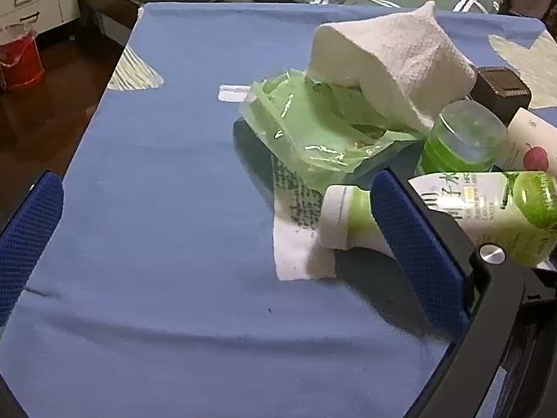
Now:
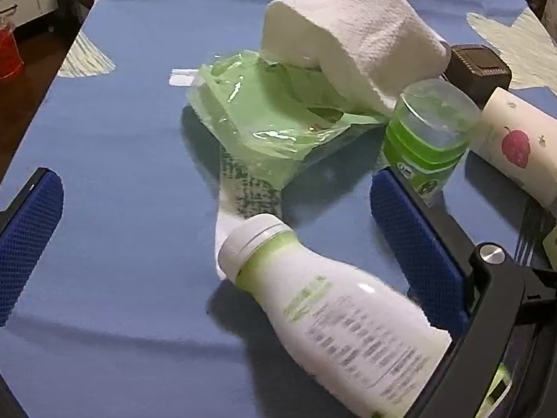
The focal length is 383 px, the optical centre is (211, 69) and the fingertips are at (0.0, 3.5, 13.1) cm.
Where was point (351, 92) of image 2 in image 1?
[390, 110]
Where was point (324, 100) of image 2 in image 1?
[364, 118]
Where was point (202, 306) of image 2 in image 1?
[258, 306]
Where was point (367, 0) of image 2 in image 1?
[406, 26]
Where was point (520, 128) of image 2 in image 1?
[540, 145]
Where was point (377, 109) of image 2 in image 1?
[414, 126]
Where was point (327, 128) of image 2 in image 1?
[372, 143]
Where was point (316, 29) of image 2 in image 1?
[363, 53]
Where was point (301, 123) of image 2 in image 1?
[346, 139]
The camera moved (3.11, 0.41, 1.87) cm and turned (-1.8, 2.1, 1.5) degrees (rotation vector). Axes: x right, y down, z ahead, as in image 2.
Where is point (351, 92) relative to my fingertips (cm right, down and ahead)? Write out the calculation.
In image 1: (390, 110)
Lens distortion: too large to triangulate
Estimated depth ≈ 25.8 cm
Right of the camera ≈ 9.9 cm
Down from the camera ≈ 1.6 cm
From the fingertips = (right, down, depth) − fingertips = (9.9, 1.6, 25.8) − (0.0, 3.5, 13.1) = (9.9, -1.9, 12.7) cm
Between the fingers? no
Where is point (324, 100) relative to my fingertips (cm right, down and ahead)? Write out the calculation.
In image 1: (364, 118)
Lens distortion: too large to triangulate
Estimated depth ≈ 27.7 cm
Right of the camera ≈ 8.4 cm
Down from the camera ≈ 2.4 cm
From the fingertips = (right, down, depth) − fingertips = (8.4, 2.4, 27.7) − (0.0, 3.5, 13.1) = (8.4, -1.1, 14.6) cm
Between the fingers? no
